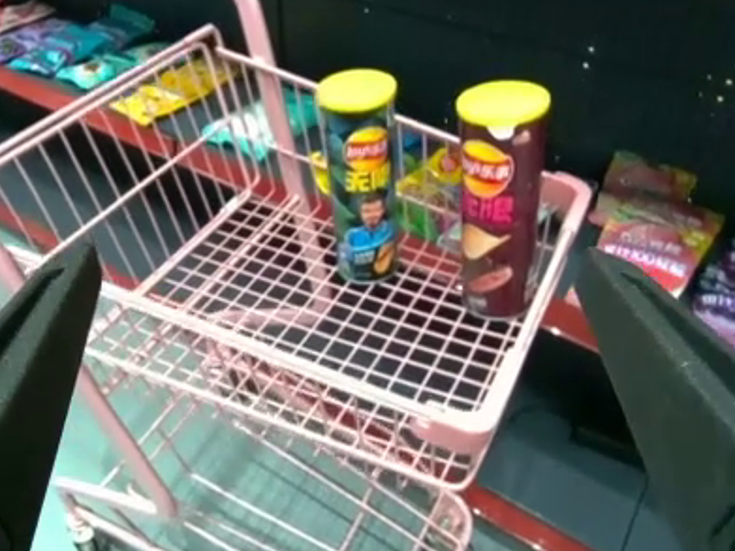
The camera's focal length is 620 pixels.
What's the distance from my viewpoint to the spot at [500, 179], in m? 0.503
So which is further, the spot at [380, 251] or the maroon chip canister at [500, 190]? spot at [380, 251]
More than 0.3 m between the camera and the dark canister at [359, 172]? Yes.
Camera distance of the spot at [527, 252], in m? 0.554
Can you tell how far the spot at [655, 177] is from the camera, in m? 0.927
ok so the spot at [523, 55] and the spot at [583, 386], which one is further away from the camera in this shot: spot at [583, 386]
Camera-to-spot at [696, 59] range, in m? 0.821
